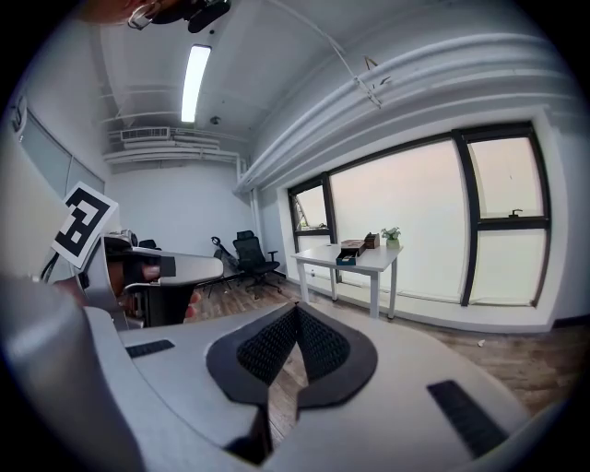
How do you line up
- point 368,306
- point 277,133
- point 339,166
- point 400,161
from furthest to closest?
point 277,133 → point 339,166 → point 368,306 → point 400,161

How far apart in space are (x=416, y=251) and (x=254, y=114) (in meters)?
3.324

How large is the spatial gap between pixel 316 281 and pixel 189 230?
2.625m

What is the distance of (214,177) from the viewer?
267.5 cm

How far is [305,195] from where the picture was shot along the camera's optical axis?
2.510 metres

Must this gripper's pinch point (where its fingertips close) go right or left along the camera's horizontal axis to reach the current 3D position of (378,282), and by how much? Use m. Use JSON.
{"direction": "right", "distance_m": 0.515}

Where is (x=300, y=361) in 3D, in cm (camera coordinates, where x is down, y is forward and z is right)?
(102.9, 90.5, 2.6)

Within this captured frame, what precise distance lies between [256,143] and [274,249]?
7.567 feet

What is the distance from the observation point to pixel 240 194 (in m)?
3.045

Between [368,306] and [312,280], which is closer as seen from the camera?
[368,306]

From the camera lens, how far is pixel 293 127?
1.163m

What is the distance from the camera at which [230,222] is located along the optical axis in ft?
9.493

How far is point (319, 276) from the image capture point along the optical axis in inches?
91.04

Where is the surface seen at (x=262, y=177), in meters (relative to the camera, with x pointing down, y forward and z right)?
(-1.025, 2.301, -0.608)

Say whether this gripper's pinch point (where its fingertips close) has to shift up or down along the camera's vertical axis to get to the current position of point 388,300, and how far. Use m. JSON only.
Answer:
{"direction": "down", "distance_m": 0.704}

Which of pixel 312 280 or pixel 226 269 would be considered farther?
pixel 226 269

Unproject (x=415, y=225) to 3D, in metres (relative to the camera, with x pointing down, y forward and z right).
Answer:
(-0.110, 1.214, 1.255)

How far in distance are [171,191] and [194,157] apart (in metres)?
0.813

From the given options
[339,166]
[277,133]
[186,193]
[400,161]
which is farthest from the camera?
[186,193]

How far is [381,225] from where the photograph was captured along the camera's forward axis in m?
1.513

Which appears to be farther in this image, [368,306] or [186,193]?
[186,193]

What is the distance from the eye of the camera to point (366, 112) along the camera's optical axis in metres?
0.938

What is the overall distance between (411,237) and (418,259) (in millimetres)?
256

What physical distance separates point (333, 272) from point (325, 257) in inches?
25.34

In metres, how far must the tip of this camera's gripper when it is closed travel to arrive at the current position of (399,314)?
1.663

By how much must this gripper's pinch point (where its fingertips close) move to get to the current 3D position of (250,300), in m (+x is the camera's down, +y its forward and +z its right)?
(0.945, 1.880, -0.715)

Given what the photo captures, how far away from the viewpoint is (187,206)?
236.0cm
